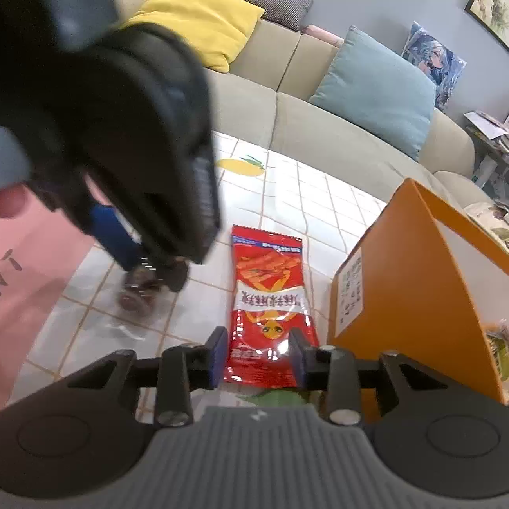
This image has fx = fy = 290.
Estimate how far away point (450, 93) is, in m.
0.98
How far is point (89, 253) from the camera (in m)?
0.18
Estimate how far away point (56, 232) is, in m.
0.17
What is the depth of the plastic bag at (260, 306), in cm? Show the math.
Actual span ≈ 4.9 cm
Edge pixels: (233, 305), (308, 309)
Span in pixels = √((308 − 233)² + (309 − 305)²) = 75 px
Depth = focal length × actual span ÷ span in pixels = 290 × 4.9 ÷ 75 = 18.9 cm
